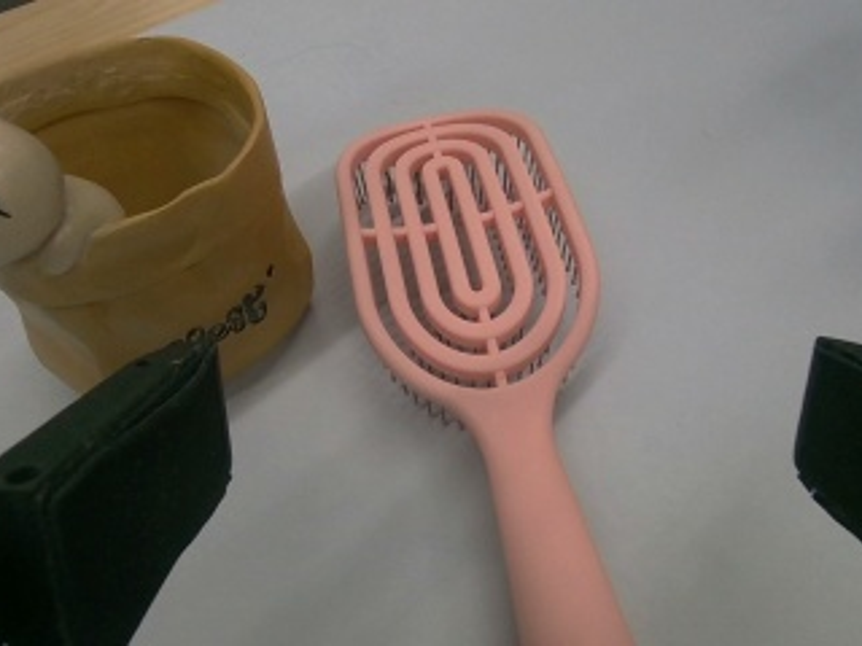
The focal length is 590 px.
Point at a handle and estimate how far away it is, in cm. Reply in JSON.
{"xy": [567, 606], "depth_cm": 13.3}
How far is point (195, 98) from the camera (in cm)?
16.5
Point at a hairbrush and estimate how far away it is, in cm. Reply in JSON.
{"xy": [472, 259], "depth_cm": 18.2}
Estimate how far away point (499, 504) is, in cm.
15.2
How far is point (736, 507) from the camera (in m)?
0.176
